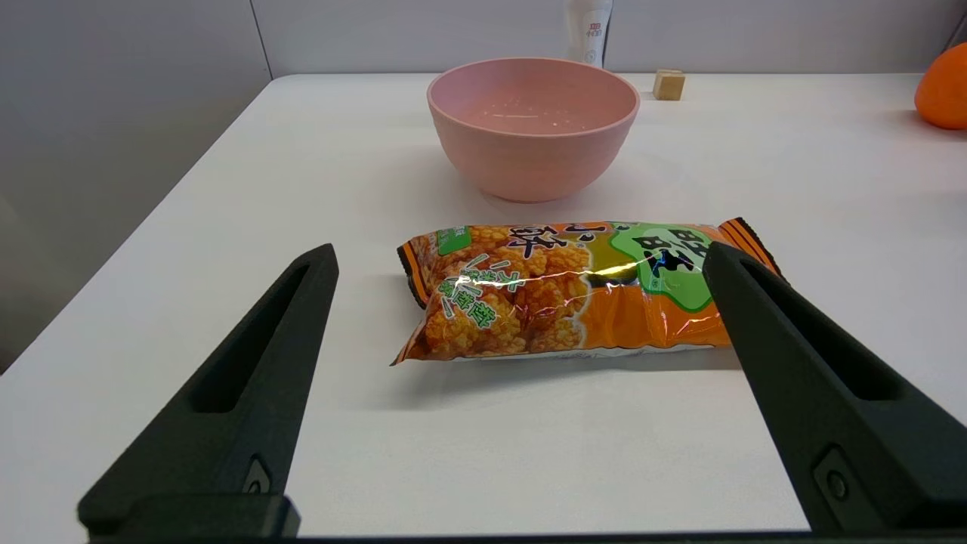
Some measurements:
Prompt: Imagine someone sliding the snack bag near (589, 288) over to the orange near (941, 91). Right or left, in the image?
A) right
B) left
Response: A) right

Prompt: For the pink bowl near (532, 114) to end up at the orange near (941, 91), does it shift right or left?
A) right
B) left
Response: A) right

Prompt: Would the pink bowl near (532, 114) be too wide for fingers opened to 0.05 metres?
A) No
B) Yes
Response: B) Yes

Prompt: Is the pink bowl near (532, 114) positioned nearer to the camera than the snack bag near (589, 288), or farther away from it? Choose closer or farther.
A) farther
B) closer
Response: A) farther

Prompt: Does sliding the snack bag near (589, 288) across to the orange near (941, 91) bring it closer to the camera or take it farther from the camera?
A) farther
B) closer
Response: A) farther

